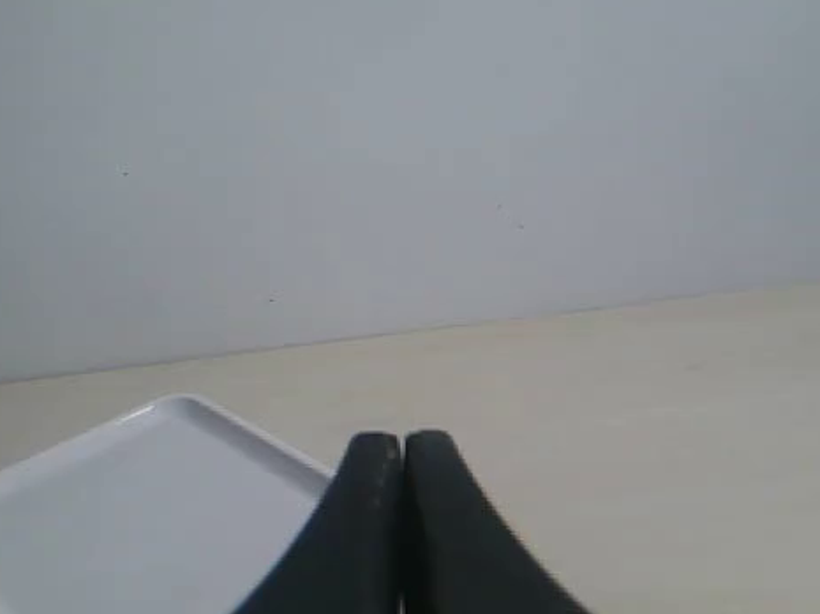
* **TCP centering move for the tray at (99, 544):** Left 16.1 centimetres / down 24.5 centimetres
* **forward fingertip travel left to the tray at (99, 544):** 29.8 centimetres
